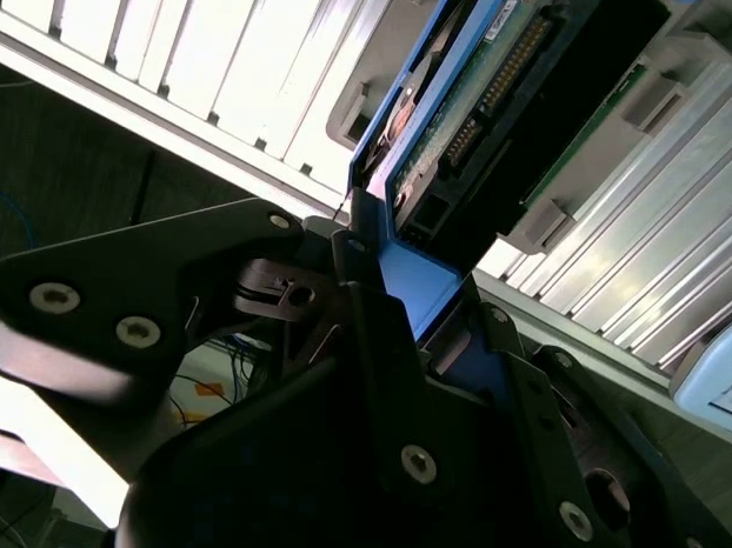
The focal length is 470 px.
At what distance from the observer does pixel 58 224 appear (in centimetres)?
132.4

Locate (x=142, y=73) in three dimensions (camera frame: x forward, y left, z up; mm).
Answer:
(336, 163, 147)

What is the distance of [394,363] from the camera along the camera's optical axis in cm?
8.1

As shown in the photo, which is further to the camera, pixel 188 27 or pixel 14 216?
pixel 14 216

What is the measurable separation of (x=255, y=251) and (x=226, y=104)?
28.7 centimetres

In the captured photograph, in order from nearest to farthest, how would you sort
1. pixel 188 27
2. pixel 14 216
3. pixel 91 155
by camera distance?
1. pixel 188 27
2. pixel 91 155
3. pixel 14 216

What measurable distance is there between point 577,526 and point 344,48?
1.069 feet

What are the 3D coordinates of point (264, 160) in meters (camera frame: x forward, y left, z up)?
(0.370, 0.081, 0.090)

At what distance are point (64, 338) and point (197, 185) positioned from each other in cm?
127.6

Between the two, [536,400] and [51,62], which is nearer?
[536,400]

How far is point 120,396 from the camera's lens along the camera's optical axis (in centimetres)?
6.6

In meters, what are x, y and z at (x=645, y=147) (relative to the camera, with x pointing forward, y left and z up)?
(0.355, -0.214, 0.097)

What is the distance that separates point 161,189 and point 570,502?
134.7 cm

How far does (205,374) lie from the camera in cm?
142.5

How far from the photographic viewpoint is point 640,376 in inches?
18.93

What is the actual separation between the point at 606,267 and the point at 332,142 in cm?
26.2

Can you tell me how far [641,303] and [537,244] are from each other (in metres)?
0.144

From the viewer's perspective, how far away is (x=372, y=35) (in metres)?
0.316

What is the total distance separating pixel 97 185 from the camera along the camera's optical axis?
125.6 centimetres

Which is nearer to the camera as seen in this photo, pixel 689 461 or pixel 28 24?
pixel 28 24

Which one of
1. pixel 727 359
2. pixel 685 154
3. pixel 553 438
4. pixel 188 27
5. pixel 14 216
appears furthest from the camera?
pixel 14 216

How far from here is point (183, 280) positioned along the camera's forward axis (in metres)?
0.083

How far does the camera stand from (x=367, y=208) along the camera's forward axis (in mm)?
145
